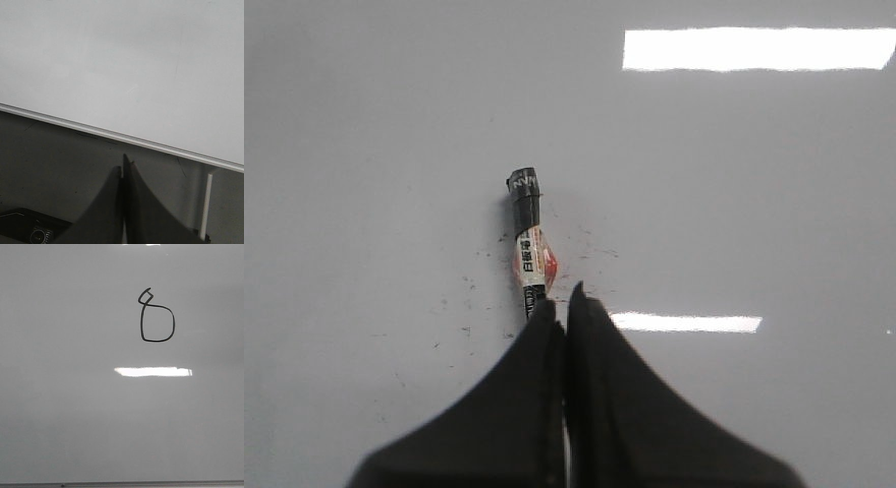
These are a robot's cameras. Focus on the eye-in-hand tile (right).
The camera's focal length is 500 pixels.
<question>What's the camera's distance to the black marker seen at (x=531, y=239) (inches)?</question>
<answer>12.8 in</answer>
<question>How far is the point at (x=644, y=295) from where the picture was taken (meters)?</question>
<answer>0.344 m</answer>
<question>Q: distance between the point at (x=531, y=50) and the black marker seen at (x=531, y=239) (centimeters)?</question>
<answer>15.6 cm</answer>
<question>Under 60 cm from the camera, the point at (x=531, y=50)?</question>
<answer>yes</answer>
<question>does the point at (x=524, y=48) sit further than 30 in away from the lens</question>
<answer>no</answer>
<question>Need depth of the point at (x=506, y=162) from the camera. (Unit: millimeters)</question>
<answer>364 mm</answer>
